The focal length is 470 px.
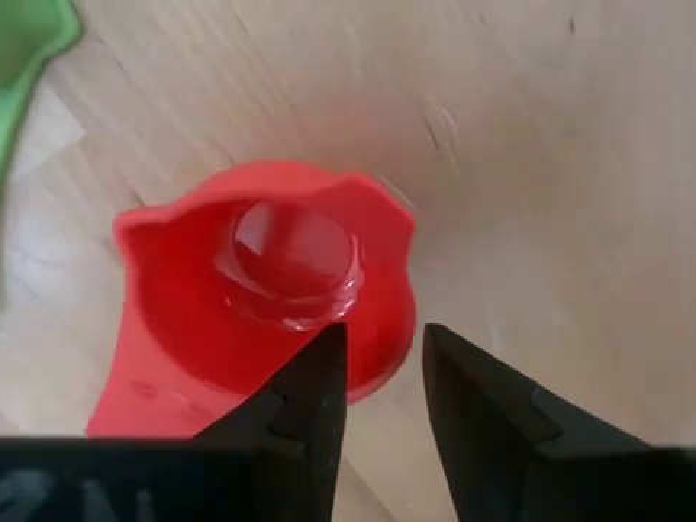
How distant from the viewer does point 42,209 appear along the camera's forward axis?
0.12 metres

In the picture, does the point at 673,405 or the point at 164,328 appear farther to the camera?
the point at 673,405

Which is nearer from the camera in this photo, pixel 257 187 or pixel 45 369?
pixel 257 187

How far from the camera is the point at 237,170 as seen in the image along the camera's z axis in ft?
0.36

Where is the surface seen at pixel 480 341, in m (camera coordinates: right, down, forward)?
(0.040, 0.024, 0.141)

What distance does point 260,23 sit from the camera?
0.335ft

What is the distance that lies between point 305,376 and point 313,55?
0.236ft

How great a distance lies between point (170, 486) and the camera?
0.03 meters

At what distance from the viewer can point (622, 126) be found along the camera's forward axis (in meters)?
0.11

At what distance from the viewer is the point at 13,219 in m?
0.12

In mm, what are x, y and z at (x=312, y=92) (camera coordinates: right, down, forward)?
(-8, -39, 109)

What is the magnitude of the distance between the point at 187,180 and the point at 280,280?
35 millimetres

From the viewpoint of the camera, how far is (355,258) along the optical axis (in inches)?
4.69

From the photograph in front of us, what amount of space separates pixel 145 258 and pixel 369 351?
5.5 centimetres

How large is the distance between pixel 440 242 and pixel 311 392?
0.07m

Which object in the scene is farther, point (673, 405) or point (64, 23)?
point (673, 405)

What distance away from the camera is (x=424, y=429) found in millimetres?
158

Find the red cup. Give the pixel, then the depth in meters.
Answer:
[257,290], 0.124 meters
